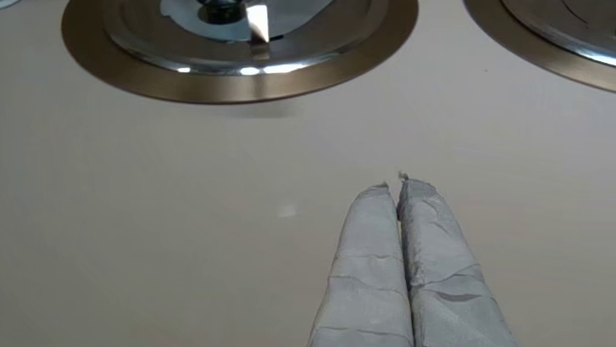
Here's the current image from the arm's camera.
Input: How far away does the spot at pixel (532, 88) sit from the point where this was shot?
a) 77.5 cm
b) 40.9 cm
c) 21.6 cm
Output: b) 40.9 cm
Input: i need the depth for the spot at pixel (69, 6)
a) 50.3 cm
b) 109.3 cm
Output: a) 50.3 cm
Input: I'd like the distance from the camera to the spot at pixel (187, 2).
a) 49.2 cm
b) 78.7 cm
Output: a) 49.2 cm
